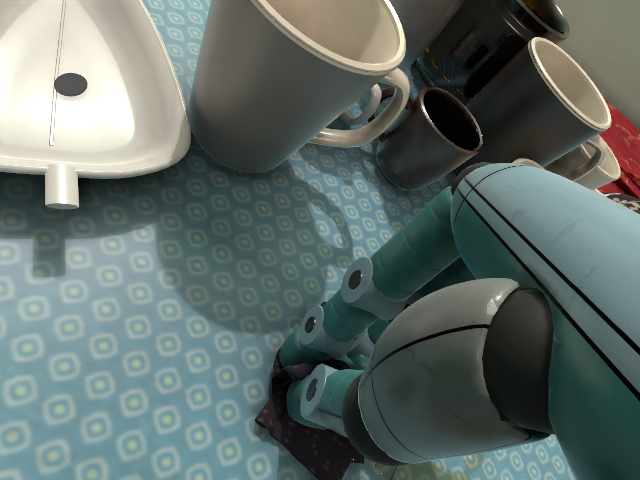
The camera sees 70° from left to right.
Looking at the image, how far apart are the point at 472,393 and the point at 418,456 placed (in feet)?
0.112

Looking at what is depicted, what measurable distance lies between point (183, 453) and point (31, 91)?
164mm

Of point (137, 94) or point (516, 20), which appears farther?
point (516, 20)

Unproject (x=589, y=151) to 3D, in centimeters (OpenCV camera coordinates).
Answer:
(24.1, -7.9, 41.1)

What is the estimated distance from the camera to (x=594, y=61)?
1.460 metres

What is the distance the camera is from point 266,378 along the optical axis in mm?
198

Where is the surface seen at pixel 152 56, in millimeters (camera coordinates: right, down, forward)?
(-83, -91, 227)

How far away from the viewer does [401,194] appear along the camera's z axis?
12.28 inches

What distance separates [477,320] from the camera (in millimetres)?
86

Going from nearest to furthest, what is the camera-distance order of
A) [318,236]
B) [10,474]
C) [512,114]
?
[10,474] → [318,236] → [512,114]

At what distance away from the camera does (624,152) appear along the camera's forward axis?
1344 millimetres

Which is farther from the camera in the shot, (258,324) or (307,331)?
(258,324)

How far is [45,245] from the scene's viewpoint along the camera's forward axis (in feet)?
0.577

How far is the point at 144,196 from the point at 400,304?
0.406ft

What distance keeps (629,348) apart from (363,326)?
116 mm

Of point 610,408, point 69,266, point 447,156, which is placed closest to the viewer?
point 610,408

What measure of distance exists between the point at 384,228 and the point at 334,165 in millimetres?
50

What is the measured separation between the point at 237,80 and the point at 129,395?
0.421 feet

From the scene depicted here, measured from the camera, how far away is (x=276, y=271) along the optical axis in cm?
22.7

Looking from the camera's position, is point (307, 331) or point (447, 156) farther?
point (447, 156)

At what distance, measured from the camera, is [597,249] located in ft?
0.261

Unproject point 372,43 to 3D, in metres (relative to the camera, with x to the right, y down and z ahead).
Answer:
(0.025, -0.094, 0.219)

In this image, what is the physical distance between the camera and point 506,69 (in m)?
0.318
